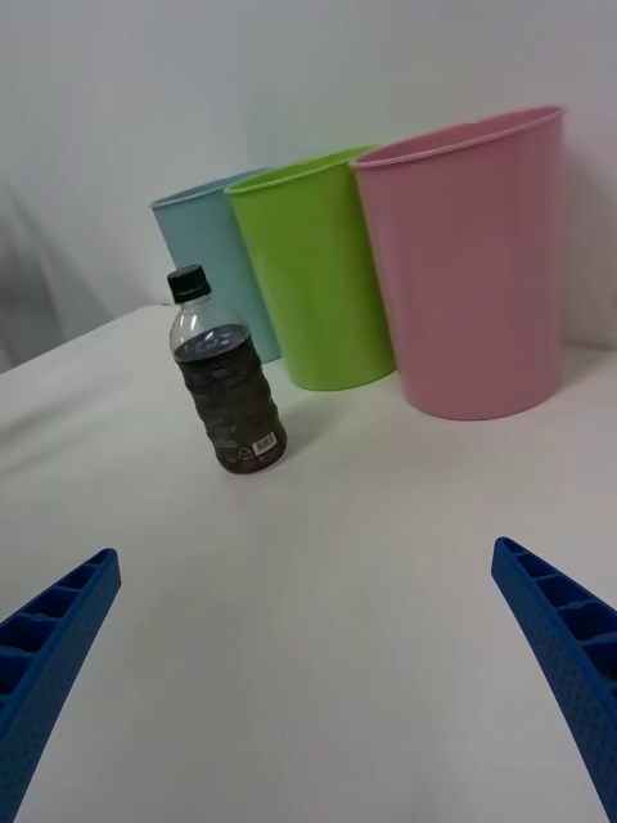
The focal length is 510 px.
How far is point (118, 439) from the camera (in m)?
0.59
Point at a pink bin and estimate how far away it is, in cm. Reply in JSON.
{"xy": [465, 247], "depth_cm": 36.4}
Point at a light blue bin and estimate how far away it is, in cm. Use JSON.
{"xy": [206, 226], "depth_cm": 57.4}
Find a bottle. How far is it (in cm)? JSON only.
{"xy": [217, 358], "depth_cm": 40.3}
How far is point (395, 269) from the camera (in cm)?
40.5
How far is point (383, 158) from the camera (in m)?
0.45
